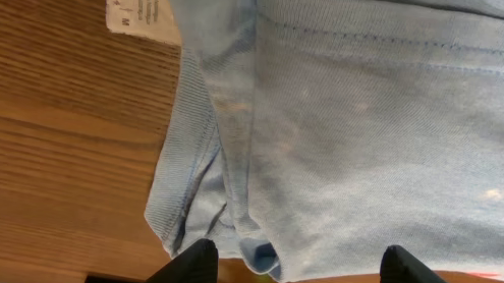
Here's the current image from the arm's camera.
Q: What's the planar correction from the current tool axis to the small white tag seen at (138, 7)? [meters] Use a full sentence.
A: The in-plane displacement from the gripper axis to the small white tag seen at (138, 7) amounts to 0.05 m left and 0.06 m up.
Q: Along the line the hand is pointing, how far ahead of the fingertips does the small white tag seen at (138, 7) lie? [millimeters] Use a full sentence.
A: The gripper's remaining advance to be level with the small white tag seen at (138, 7) is 40 mm.
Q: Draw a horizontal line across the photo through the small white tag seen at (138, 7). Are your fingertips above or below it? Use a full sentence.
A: In the photo, the fingertips are below the small white tag seen at (138, 7).
